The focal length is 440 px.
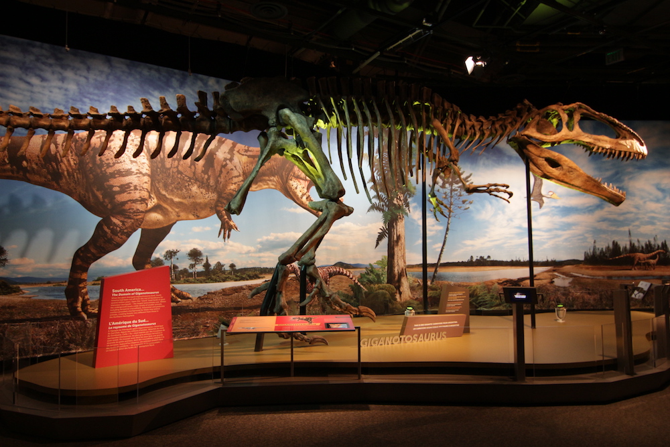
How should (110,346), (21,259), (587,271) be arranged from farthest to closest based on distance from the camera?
(587,271) > (21,259) > (110,346)

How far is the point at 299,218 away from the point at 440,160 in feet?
9.04

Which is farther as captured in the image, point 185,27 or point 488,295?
point 488,295

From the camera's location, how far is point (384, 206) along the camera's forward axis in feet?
28.6

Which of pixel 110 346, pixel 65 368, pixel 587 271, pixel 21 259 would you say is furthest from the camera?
pixel 587 271

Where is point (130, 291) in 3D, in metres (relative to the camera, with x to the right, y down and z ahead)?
(-1.93, 0.64, 4.15)

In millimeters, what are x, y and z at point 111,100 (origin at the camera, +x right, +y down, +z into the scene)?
(-3012, -1653, 5922)

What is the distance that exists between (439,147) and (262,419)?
161 inches

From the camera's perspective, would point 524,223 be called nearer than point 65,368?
No

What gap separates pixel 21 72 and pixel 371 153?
172 inches

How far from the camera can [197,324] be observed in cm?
660

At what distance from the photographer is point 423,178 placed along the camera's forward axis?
20.2ft

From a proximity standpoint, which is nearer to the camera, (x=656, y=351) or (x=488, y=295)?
(x=656, y=351)

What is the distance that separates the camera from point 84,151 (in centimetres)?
407

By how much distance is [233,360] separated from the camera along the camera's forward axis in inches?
153

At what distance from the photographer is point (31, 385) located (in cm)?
337

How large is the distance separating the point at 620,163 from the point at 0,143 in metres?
11.0

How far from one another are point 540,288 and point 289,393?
24.5 feet

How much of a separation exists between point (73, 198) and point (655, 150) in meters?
10.9

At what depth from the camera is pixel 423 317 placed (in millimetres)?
4918

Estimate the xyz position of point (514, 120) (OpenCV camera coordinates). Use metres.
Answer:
(2.51, -1.43, 6.12)

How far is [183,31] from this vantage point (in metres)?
6.20

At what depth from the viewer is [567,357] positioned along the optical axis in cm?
402
